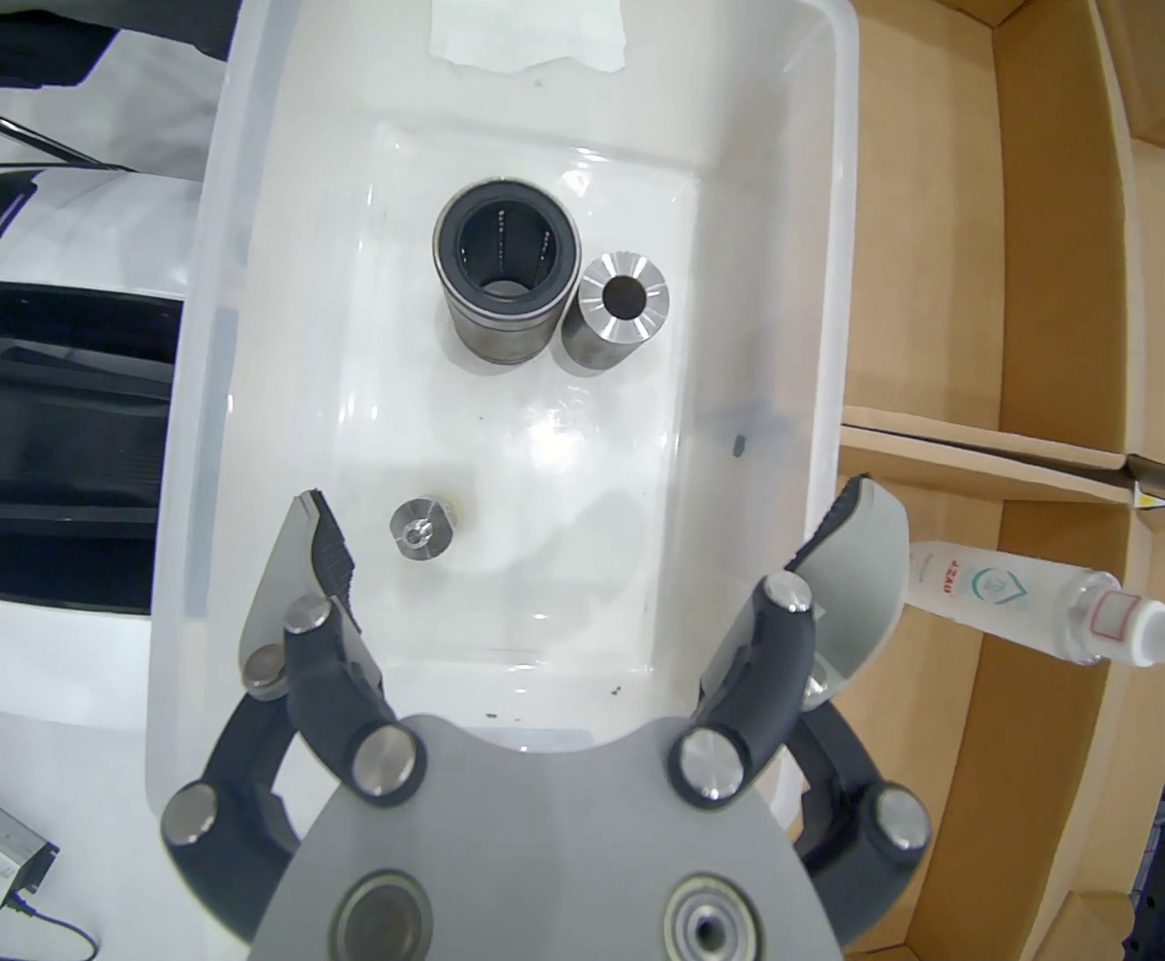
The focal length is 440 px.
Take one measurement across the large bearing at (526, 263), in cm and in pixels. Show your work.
Physical size ≈ 5.0 cm
Opposite edges: (445, 290), (581, 246)
Size in the image = √((581 - 445)² + (290 - 246)²) = 143 px
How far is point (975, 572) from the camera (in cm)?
19.7
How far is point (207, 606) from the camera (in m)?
0.124
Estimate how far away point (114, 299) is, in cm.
39.6
